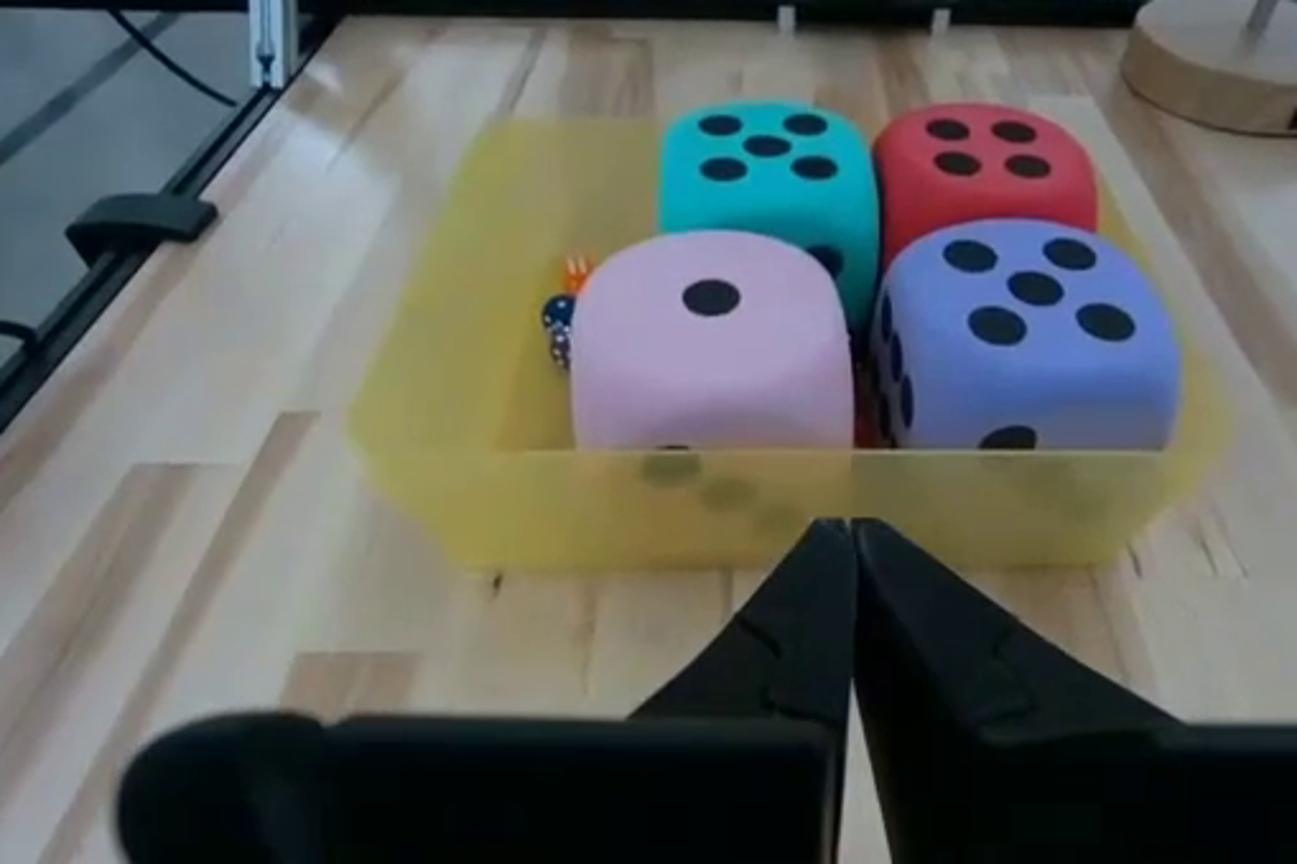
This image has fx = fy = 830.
For the tiny purple die seen at x=1028, y=352 to have a smaller x coordinate than the pink die seen at x=709, y=337, which way must the x-axis increase across the image: left or right?
=> Left.
If a loop walks image rows from top to bottom, which of the pink die seen at x=709, y=337 or the cyan die seen at x=765, y=159 does it hit first?
=> The cyan die.
If this photo were turned upside down, which would then appear lower in it: the cyan die seen at x=765, y=159 or the pink die seen at x=709, y=337?
=> The cyan die.
If a spotlight sweeping sideways lit the cyan die seen at x=765, y=159 first and then the tiny purple die seen at x=1028, y=352, which way was it moving, left or right?
=> Right.
